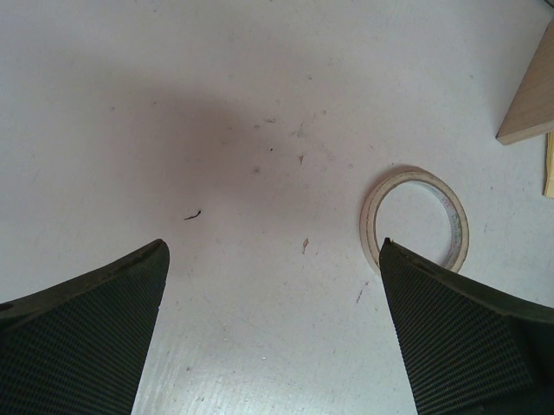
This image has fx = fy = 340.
### Please tell me the depth of the spot at pixel [130, 376] as seen from the camera. Tell me briefly.
Looks like 0.111 m.

### Find the real distance, not the image one, between the spot at pixel [424, 316] and the spot at pixel [130, 376]. Tell me briefly.
Best guess: 0.097 m.

### Which sits closer to the camera, the spot at pixel [320, 130] or the spot at pixel [424, 316], in this frame? Tell me briefly.
The spot at pixel [424, 316] is in front.

### Any idea how far the spot at pixel [461, 207] is from the spot at pixel [248, 271]? Tell me briefly.
About 0.177 m apart.

### The spot at pixel [286, 136] to the spot at pixel [276, 258], how far? Tell me briefly.
I get 0.088 m.

### What's the camera depth reading for the spot at pixel [286, 136]? Tell me briefly.
About 0.247 m from the camera.

### Estimate the distance between the camera and the spot at pixel [461, 207]. Tell me briefly.
That's 0.271 m.

